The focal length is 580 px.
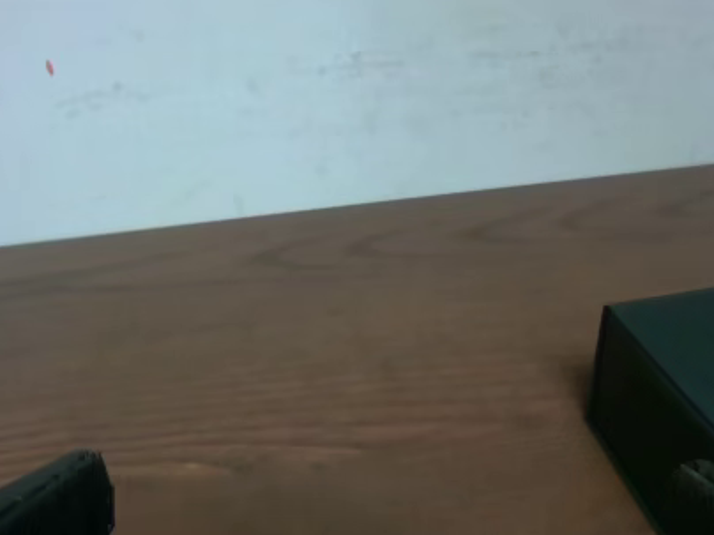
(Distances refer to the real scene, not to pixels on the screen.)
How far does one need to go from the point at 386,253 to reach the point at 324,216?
0.109 metres

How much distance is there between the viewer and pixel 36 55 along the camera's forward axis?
537 mm

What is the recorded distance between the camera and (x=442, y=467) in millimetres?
305

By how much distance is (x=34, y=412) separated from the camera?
38.1 centimetres

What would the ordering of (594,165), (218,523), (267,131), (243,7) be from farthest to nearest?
(594,165), (267,131), (243,7), (218,523)

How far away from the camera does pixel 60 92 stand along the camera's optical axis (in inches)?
21.74

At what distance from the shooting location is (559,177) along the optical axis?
24.25 inches

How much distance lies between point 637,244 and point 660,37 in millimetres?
223

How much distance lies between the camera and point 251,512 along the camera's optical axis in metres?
0.294

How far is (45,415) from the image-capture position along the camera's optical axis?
377 mm

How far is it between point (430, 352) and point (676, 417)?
0.184 metres

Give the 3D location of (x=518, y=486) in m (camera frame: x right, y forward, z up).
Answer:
(0.084, 0.289, -0.114)

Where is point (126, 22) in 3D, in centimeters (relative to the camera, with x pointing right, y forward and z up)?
(-20.3, 52.7, 21.8)

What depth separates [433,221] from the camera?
0.565 meters

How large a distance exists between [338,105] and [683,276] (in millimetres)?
345

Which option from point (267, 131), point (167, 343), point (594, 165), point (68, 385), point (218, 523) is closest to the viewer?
point (218, 523)

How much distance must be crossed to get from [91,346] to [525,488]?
12.93 inches

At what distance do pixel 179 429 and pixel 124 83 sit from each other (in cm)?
35.1

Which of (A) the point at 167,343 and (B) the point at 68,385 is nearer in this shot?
(B) the point at 68,385

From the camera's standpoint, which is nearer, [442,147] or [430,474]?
[430,474]

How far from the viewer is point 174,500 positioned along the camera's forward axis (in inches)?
12.09

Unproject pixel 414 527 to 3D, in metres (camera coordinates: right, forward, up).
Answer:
(0.029, 0.276, -0.128)

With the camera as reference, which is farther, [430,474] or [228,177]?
[228,177]
